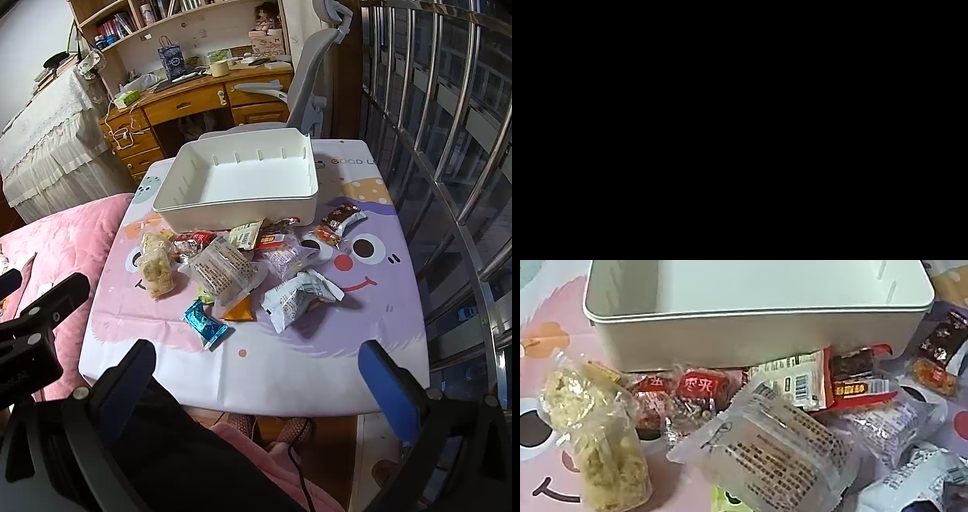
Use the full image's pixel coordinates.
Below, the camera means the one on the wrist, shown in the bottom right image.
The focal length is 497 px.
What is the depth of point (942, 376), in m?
0.43
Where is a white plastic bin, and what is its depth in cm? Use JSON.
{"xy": [757, 323], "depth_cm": 41.8}
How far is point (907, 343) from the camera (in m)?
0.45
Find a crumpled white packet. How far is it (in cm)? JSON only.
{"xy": [926, 484], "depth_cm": 32.7}
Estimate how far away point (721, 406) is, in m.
0.42
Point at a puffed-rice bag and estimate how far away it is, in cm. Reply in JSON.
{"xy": [604, 455], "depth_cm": 37.5}
